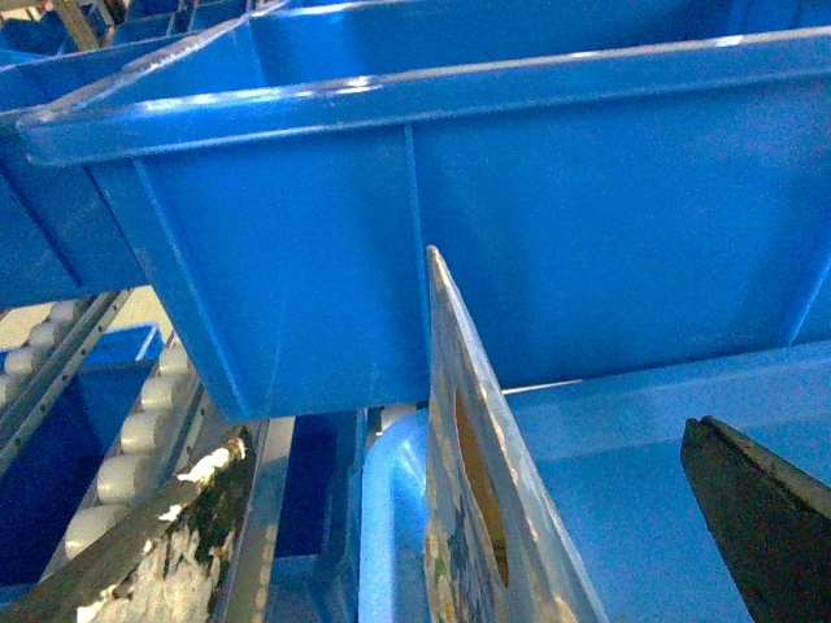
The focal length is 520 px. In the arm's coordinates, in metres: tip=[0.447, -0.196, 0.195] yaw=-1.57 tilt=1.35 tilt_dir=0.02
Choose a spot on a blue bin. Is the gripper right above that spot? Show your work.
Blue bin: at (621, 201)
Spot straight below the gripper: (473, 439)
Gap right in the picture ≈ 0.072 m
Gap up in the picture ≈ 0.138 m
Picture right, in the arm's axes = (cos(yaw), sin(yaw)) = (cos(-1.57), sin(-1.57)) = (0.001, -1.000)
Picture up, in the arm's axes = (-sin(yaw), cos(yaw)) = (1.000, 0.001)
Move = gap right × picture right + gap up × picture up = 0.072 × (0.001, -1.000) + 0.138 × (1.000, 0.001) = (0.138, -0.072) m
New position = tip + move = (0.447, -0.196) + (0.138, -0.072) = (0.585, -0.268) m
Distance to move = √(0.138² + (-0.072)²) = 0.156 m
Lined up (within 0.02 m)? 0.156 ≥ 0.02, so no
